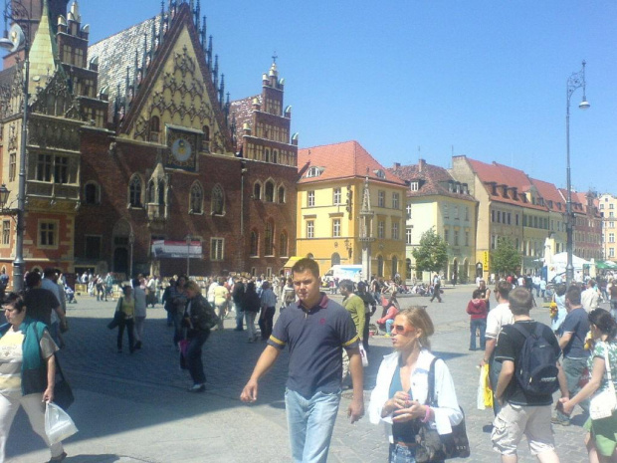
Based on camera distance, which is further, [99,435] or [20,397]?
[99,435]

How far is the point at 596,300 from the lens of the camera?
13.1 m

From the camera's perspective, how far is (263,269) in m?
51.8

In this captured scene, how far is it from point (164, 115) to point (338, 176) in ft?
56.5

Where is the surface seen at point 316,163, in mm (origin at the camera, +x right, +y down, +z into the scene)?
(781, -6244, 60781)

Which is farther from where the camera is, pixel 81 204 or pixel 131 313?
pixel 81 204

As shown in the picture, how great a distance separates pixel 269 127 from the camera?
51.6m

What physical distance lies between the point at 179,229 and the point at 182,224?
0.46 m

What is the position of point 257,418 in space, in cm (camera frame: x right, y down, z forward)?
(-63, 230, 811)

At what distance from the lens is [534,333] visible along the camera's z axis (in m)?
5.00

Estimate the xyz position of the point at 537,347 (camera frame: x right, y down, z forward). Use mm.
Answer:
(1711, 861, 4914)

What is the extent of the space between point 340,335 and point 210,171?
146ft

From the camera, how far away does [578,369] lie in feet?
26.1

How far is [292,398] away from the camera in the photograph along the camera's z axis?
187 inches

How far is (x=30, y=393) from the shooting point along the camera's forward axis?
573 cm

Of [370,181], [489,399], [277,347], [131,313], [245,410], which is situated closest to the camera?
[277,347]

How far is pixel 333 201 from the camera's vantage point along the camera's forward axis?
57031 millimetres

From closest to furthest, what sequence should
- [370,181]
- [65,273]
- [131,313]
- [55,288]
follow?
[55,288]
[131,313]
[65,273]
[370,181]

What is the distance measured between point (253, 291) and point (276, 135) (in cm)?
3622

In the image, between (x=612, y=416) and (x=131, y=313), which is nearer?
(x=612, y=416)

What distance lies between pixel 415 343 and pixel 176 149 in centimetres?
4364

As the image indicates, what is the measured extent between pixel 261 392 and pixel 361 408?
5519mm

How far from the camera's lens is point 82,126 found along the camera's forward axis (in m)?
40.3
